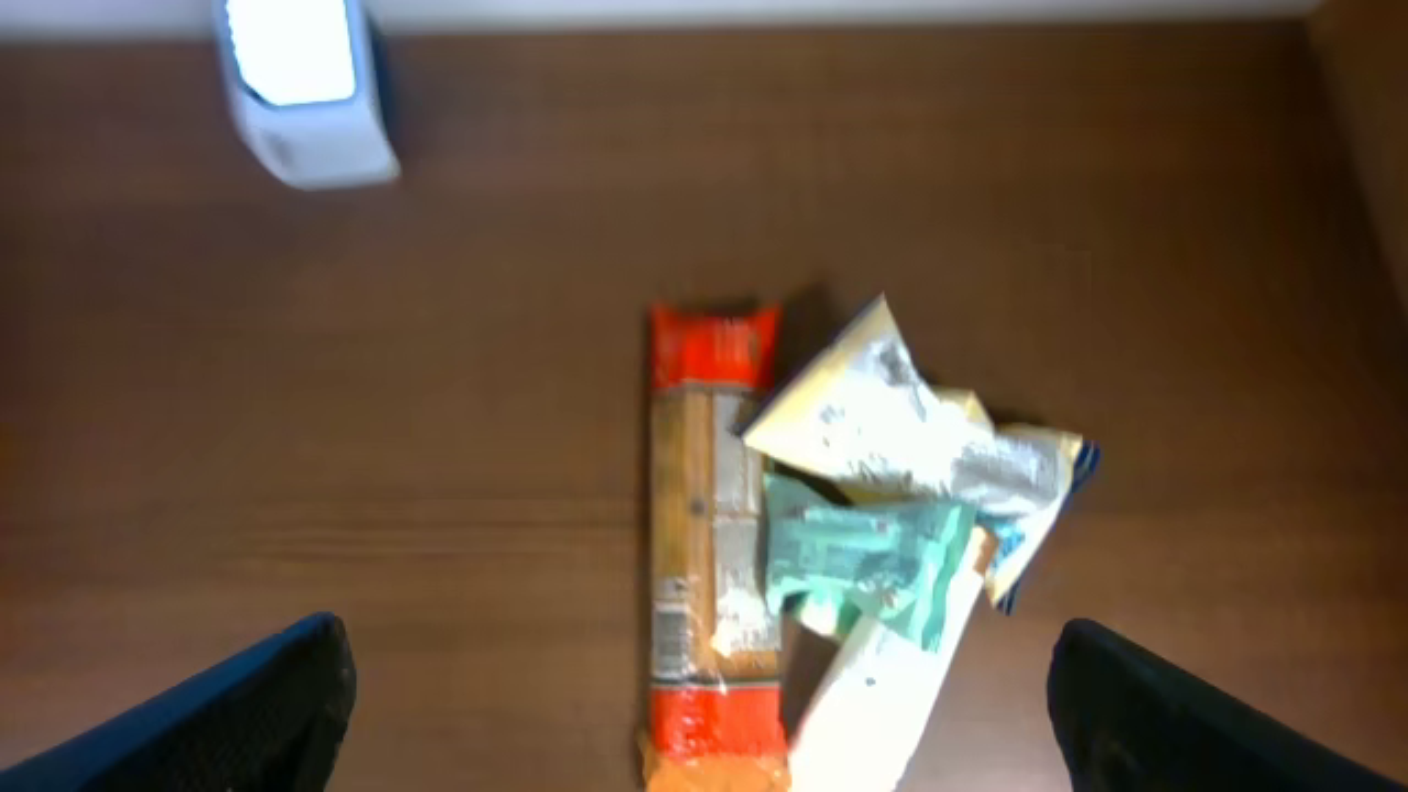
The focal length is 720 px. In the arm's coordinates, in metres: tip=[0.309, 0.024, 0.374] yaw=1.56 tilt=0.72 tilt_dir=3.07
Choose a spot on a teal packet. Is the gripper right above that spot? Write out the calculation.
Teal packet: pixel (867, 559)
Where the gripper would land: (671, 614)
Offset right in the image ≈ 0.110 m
Offset up in the image ≈ 0.030 m
Image right, in the arm's axes = (cos(yaw), sin(yaw)) = (cos(1.56), sin(1.56)) = (0.011, 1.000)
Image up, in the arm's axes = (-sin(yaw), cos(yaw)) = (-1.000, 0.011)
Move = offset right · image right + offset up · image up = 0.110 · (0.011, 1.000) + 0.030 · (-1.000, 0.011) = (-0.029, 0.110) m
New position = tip + move = (0.309, 0.024) + (-0.029, 0.110) = (0.280, 0.134) m
Distance to move = √((-0.029)² + 0.110²) = 0.114 m
Lined up (within 0.02 m)? 0.114 ≥ 0.02, so no
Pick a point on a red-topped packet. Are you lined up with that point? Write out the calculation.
Red-topped packet: pixel (716, 749)
Where the gripper would land: (671, 614)
Offset right in the image ≈ 0.027 m
Offset up in the image ≈ -0.075 m
Image right, in the arm's axes = (cos(yaw), sin(yaw)) = (cos(1.56), sin(1.56)) = (0.011, 1.000)
Image up, in the arm's axes = (-sin(yaw), cos(yaw)) = (-1.000, 0.011)
Move = offset right · image right + offset up · image up = 0.027 · (0.011, 1.000) + (-0.075) · (-1.000, 0.011) = (0.075, 0.026) m
New position = tip + move = (0.309, 0.024) + (0.075, 0.026) = (0.384, 0.050) m
Distance to move = √(0.075² + 0.026²) = 0.079 m
Lined up (within 0.02 m)? 0.079 ≥ 0.02, so no
